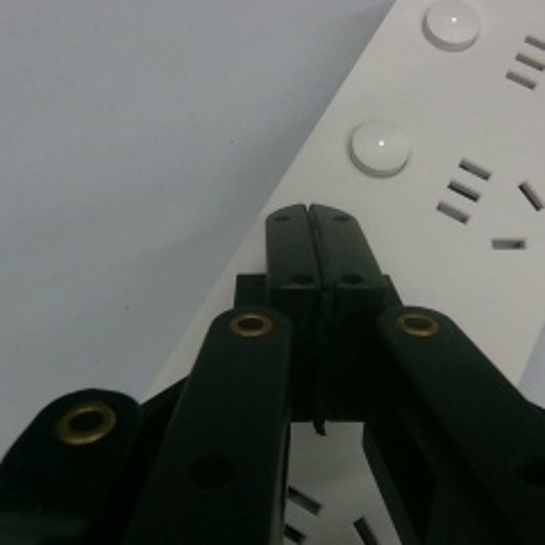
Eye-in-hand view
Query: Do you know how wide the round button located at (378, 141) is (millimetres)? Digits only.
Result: 14
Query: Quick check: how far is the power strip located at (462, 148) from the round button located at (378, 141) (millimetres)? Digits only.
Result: 21
